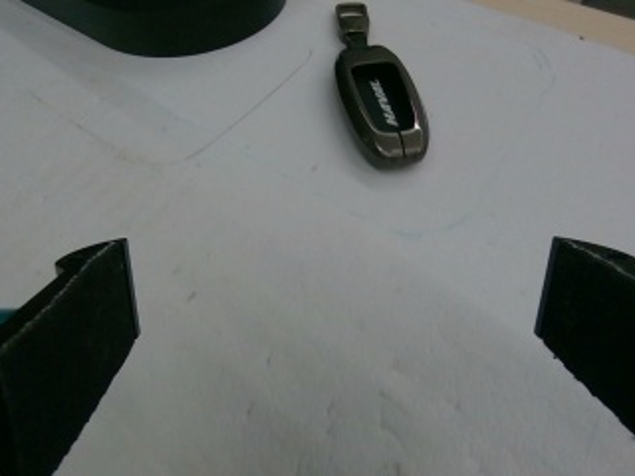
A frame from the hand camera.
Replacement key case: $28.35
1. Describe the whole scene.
A car key fob in a dark metallic case with a clip lies on a whitish surface with faint lines and scuffs. Part of a dark rounded object shows at the top left. Two black gripper fingers come in from the left and right edges.
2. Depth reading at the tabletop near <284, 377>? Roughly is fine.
159 mm
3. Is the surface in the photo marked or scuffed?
Yes, it is.
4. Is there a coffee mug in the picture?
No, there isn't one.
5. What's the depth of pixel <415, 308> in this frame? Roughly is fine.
177 mm
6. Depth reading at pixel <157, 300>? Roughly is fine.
175 mm
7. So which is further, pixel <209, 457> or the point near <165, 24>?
The point near <165, 24>
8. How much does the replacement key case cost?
The replacement key case costs $28.35.
